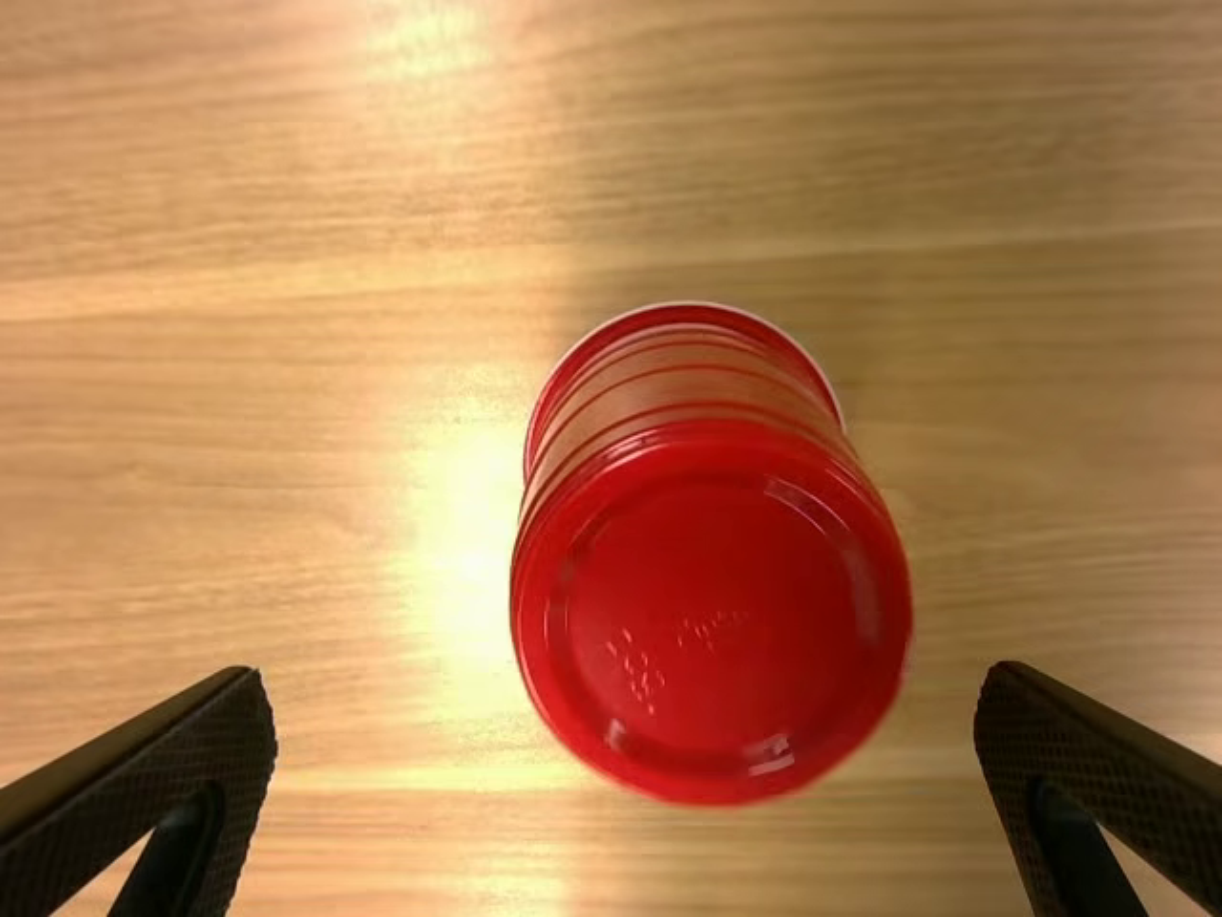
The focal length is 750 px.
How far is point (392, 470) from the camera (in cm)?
22.7
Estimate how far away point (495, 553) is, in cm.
23.2
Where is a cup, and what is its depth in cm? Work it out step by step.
Position in the image: (711, 600)
Edges: (514, 553), (902, 553)
Span in the image = 902 − 514 = 388 px
Real span ≈ 5.8 cm
Depth = focal length × real span ÷ span in the image = 750 × 5.8 ÷ 388 = 11.2 cm
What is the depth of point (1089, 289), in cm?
20.9
